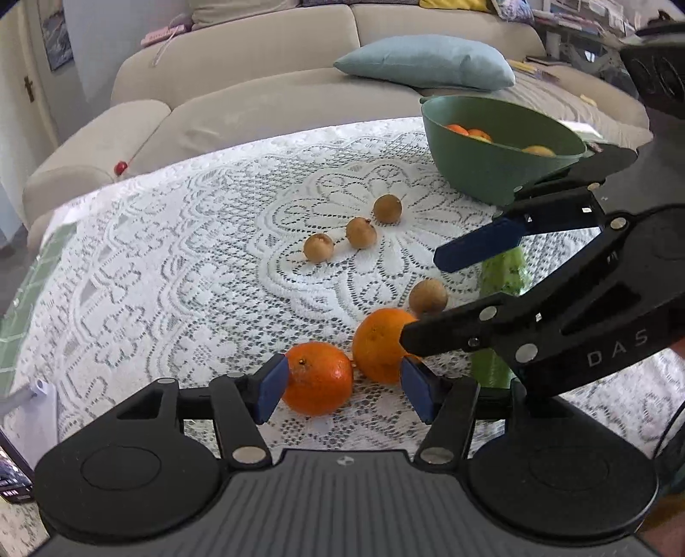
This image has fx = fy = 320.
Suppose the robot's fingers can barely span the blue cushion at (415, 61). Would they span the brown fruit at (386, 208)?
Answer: yes
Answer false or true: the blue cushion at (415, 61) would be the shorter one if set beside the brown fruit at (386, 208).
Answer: false
